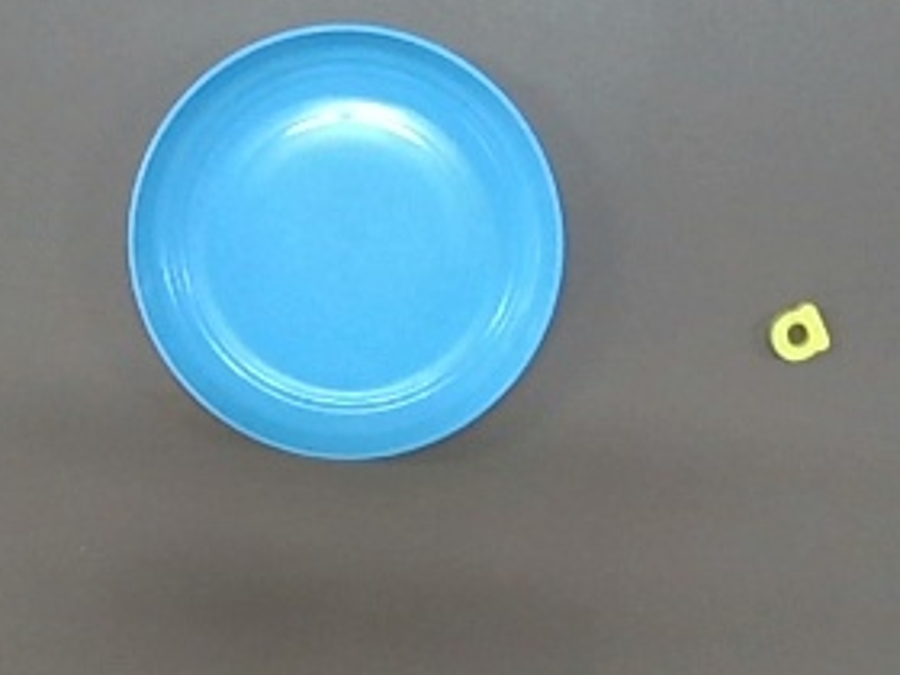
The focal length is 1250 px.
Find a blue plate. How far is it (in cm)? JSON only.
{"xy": [345, 223], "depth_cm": 58.4}
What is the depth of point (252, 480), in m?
0.62
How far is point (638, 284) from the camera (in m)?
0.59
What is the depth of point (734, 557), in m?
0.62
